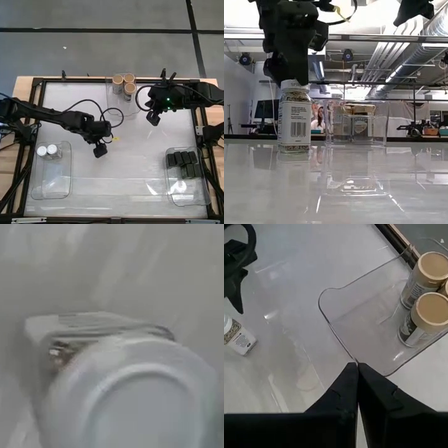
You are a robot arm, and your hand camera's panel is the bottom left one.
Determine whether the white lid at x=135, y=420 is located at a distance greater than 4 centimeters from the camera.
Answer: yes
Report the depth value at the surface at x=176, y=436. Tell me briefly.
Answer: 10.1 centimeters, roughly.
Estimate the camera's range to the surface at x=87, y=276. Tell me briefly.
Answer: Estimated at 20.0 centimeters.
Would you say the surface at x=32, y=274 is behind the surface at x=158, y=391, depth-wise, from the camera's view?
Answer: yes
Measure the surface at x=29, y=336 to the white lid at x=135, y=420, straight line. Tell me briefly.
Answer: About 10.6 centimeters apart.
The surface at x=29, y=336 is further than the surface at x=137, y=426 by how much? Tell me briefly.
Answer: Roughly 9.3 centimeters.
